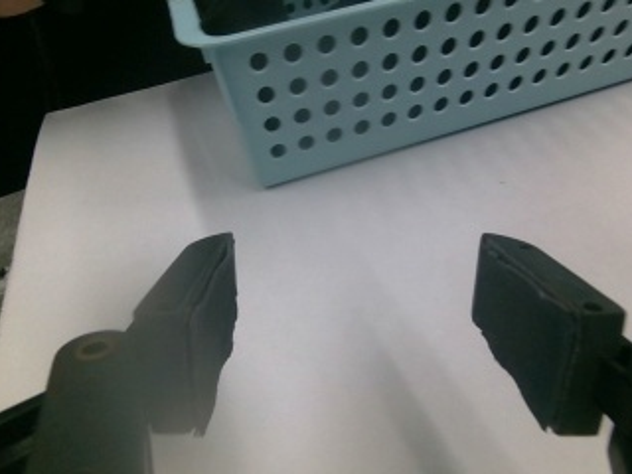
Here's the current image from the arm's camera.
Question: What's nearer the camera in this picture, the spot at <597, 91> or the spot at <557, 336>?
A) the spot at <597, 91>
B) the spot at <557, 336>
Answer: B

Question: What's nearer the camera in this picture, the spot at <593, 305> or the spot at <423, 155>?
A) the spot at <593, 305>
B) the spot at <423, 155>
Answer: A

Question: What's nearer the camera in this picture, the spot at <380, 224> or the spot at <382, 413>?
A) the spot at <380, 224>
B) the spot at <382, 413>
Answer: B

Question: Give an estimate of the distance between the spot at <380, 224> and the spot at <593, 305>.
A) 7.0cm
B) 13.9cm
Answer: B

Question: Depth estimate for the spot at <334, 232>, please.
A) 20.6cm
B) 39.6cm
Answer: A

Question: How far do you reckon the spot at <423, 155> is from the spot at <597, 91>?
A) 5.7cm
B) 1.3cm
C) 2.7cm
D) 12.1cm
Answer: D

